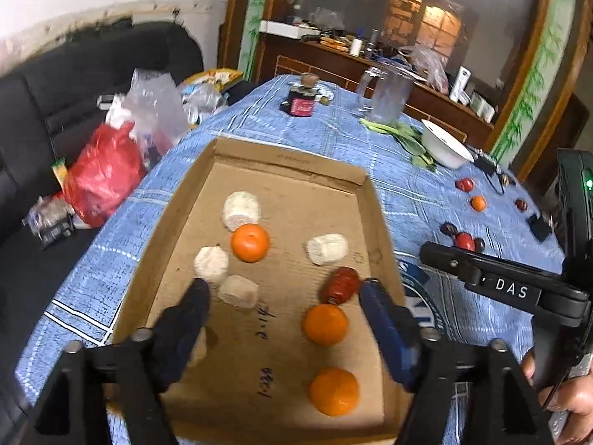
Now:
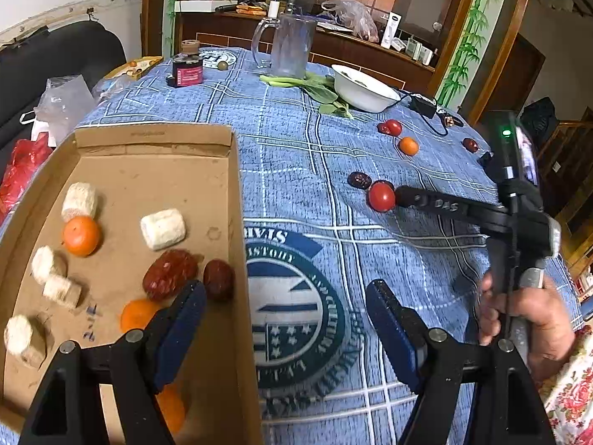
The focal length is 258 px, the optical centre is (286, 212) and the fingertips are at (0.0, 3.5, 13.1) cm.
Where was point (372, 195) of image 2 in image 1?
[458, 243]
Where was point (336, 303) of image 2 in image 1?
[441, 318]
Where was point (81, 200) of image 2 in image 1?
[251, 210]
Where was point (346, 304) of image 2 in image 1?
[446, 320]
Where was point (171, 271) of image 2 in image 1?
[351, 284]
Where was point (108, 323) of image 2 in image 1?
[283, 324]
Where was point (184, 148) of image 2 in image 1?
[322, 179]
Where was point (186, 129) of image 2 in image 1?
[332, 164]
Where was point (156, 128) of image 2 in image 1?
[302, 156]
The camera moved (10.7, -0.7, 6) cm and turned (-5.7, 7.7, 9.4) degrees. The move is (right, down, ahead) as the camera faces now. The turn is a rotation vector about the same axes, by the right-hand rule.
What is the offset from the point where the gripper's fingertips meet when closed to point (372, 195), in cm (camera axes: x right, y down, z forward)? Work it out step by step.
Match in image 1: (458, 243)
Lens distortion: too large to triangulate
Estimated depth ≈ 27.0 cm
Right of the camera ≈ 9.4 cm
Down from the camera ≈ -1.9 cm
From the fingertips = (right, down, depth) - fingertips = (9.4, -1.9, 27.0) - (0.0, 3.5, 13.1) = (9.4, -5.4, 13.9) cm
Would closing now pinch that exact spot? no
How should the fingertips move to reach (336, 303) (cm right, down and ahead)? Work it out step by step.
Match in image 1: (441, 318)
Lens distortion: too large to triangulate
Estimated depth ≈ 19.1 cm
Right of the camera ≈ 4.0 cm
Down from the camera ≈ 7.1 cm
From the fingertips = (right, down, depth) - fingertips = (4.0, 7.1, 19.1) - (0.0, 3.5, 13.1) = (4.0, 3.6, 6.0) cm
Would closing now pinch that exact spot? no
